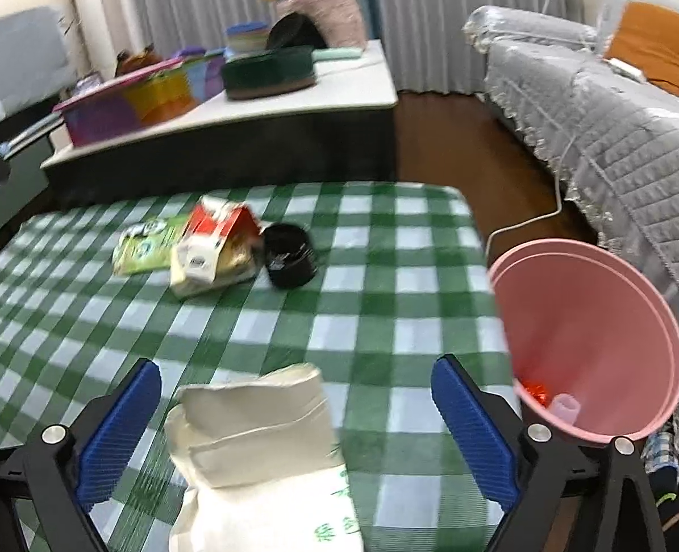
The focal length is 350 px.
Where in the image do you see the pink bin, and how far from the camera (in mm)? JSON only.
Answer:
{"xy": [591, 339], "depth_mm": 369}

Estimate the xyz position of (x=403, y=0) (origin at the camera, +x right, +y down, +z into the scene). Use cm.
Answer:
(44.1, -160.1, 156.2)

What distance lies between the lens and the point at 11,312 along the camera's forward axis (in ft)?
0.926

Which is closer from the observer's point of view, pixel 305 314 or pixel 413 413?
pixel 413 413

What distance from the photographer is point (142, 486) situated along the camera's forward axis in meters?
0.160

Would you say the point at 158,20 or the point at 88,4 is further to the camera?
the point at 158,20

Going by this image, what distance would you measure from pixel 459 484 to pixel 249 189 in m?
0.388

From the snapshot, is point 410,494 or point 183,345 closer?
point 410,494

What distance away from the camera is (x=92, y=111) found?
390 millimetres

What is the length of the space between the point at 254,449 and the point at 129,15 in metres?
2.301

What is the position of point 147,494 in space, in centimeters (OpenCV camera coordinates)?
(-11.0, 13.4, 15.6)

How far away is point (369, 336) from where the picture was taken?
9.52 inches

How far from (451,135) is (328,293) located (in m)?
1.381

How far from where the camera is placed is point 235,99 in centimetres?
44.7

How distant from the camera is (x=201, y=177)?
1.383 ft

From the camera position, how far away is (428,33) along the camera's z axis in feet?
5.534

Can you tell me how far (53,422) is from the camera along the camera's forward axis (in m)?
0.187

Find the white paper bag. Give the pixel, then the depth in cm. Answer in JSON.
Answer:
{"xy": [267, 492], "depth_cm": 16.0}

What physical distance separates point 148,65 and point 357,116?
415mm

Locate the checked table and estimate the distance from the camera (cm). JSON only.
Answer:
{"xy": [380, 304], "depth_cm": 26.3}
